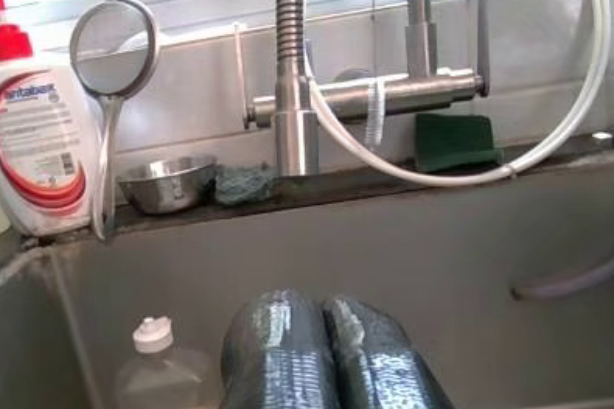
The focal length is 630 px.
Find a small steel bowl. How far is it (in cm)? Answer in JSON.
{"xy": [170, 185], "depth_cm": 50.1}
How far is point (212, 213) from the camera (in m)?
0.501
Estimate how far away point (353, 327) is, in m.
0.083
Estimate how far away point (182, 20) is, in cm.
57.8
